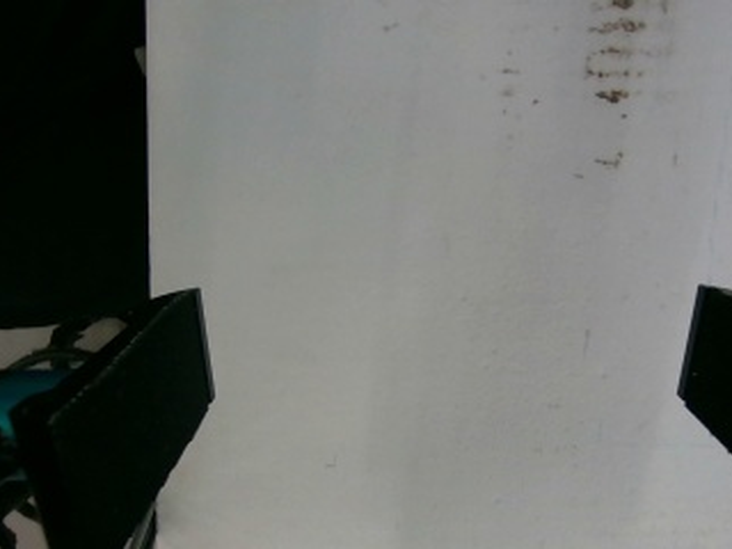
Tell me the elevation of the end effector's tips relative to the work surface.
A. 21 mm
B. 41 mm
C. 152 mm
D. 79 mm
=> C
